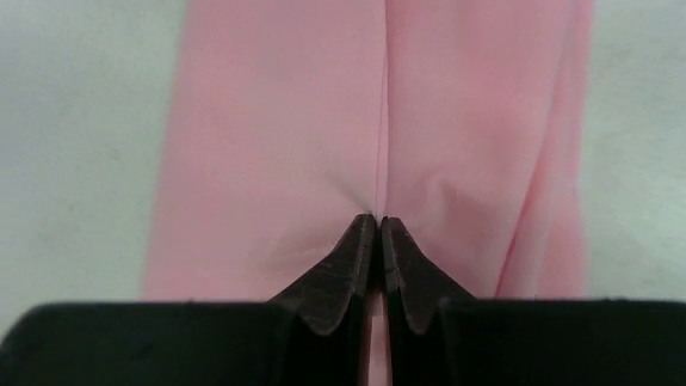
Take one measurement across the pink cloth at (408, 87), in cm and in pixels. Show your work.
Physical size ≈ 17.8 cm
Endpoints: (174, 87), (583, 87)
Size in the image = 583 − 174 = 409 px
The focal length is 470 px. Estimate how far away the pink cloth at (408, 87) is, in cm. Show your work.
Depth = focal length × physical size / size in the image = 470 × 17.8 / 409 = 20.5 cm
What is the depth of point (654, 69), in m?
0.200
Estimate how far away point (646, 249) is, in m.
0.199
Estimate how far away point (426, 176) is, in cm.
19.1
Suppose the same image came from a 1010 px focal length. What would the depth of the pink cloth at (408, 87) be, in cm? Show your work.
Depth = focal length × physical size / size in the image = 1010 × 17.8 / 409 = 44.0 cm
